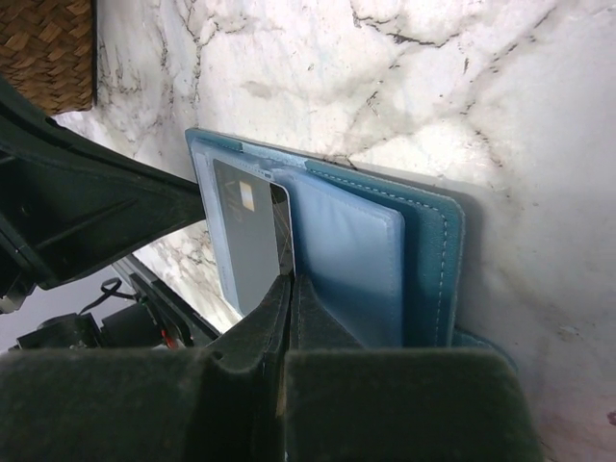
How far is the brown woven divided tray at x=45, y=34 from me, looking through this camera?
23.4 centimeters
My fingers vs the brown woven divided tray at x=45, y=34: how far apart, left to right?
left by 15.8 centimeters
